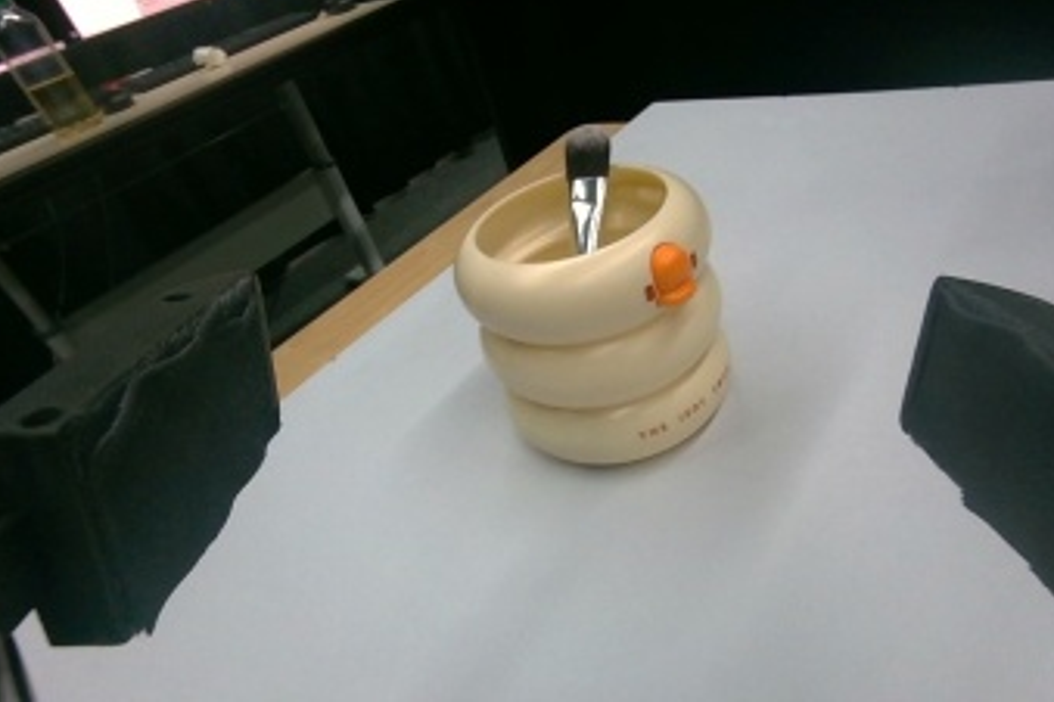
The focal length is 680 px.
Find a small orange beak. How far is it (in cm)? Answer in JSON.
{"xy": [670, 259], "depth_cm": 23.0}
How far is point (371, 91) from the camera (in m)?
2.43
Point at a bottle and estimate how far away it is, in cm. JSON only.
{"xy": [17, 35], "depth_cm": 102.4}
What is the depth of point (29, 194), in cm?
94.7
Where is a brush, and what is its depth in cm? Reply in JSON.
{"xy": [589, 141], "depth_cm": 29.1}
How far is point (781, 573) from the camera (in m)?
0.22
